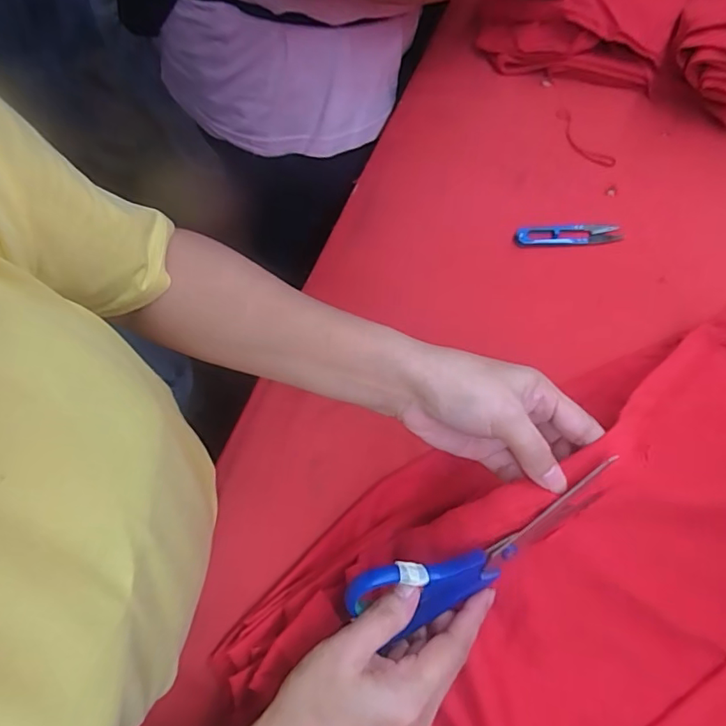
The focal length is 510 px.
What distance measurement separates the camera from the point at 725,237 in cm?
51.9

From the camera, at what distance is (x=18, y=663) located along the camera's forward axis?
0.19 meters

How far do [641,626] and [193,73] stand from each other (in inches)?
25.30

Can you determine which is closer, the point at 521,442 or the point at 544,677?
the point at 521,442

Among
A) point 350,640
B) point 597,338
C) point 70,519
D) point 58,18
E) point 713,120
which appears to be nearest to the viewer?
point 70,519

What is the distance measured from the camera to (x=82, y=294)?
283 millimetres

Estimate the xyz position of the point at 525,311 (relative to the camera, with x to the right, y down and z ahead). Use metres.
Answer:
(0.157, -0.049, 0.503)

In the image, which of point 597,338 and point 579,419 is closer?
point 579,419

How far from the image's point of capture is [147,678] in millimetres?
277

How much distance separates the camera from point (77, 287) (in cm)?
27.7

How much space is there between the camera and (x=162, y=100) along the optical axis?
1232 mm

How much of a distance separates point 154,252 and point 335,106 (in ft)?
1.11

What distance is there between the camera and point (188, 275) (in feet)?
1.12

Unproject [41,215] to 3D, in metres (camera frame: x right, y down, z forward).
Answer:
(-0.150, -0.068, 0.232)

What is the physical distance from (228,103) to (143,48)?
0.84 m

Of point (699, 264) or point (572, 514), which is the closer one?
point (572, 514)

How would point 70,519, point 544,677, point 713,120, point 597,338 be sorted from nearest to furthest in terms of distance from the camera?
point 70,519 → point 544,677 → point 597,338 → point 713,120

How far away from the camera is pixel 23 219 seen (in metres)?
0.22

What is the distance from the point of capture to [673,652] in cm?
34.2

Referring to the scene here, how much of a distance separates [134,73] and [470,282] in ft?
3.74

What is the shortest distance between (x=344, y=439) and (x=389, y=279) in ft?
0.59

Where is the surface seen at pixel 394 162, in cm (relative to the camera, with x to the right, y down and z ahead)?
(3.5, -22.5, 57.7)

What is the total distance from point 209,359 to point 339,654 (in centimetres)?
21.0
